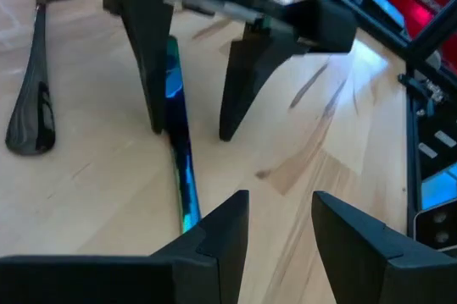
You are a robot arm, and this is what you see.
Along the hand's own axes, what displacement gets it to the dark spoon located at (30, 119)?
=> Left by 12.5 cm, up by 2.4 cm, forward by 4.4 cm.
